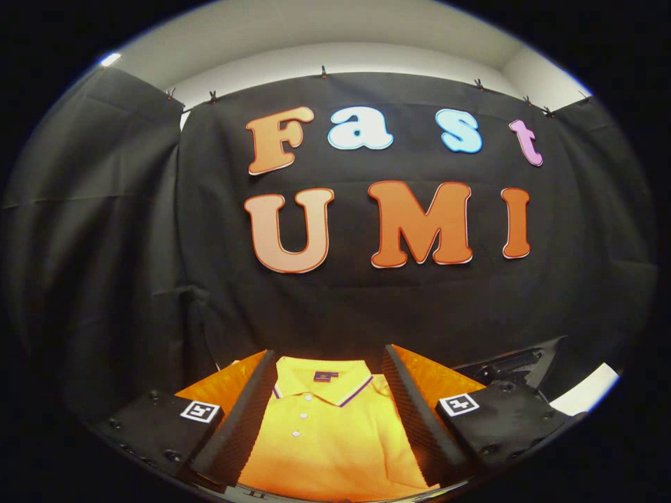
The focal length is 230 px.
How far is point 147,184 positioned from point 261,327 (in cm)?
79.0

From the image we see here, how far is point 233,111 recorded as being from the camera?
0.728 meters

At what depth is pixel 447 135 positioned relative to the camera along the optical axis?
68.8 cm

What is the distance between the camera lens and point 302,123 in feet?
2.376

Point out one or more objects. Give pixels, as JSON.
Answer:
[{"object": "folded yellow polo shirt", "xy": [328, 433]}]

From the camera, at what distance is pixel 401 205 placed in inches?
28.02

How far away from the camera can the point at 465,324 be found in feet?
2.410

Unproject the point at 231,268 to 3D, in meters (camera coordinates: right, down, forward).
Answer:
(-0.392, 0.073, 0.786)

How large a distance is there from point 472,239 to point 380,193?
0.387 metres

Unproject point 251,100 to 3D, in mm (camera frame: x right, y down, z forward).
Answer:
(-362, -775, 723)

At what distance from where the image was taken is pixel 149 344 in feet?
1.687

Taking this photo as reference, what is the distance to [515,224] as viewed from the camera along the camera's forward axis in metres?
0.687

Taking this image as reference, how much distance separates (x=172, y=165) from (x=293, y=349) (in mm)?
1024

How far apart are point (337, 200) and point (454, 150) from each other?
0.520 m

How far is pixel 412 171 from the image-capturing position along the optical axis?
27.77 inches
